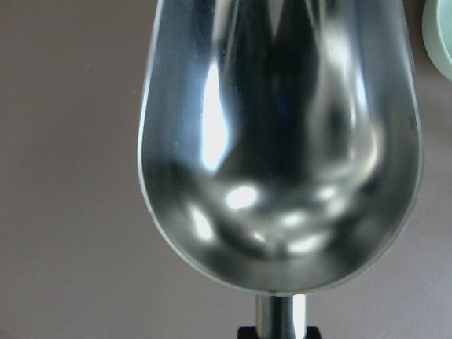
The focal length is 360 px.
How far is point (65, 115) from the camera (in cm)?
31.7
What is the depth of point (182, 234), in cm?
14.1
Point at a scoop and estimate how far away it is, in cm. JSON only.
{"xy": [280, 142], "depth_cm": 16.1}
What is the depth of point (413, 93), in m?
0.16
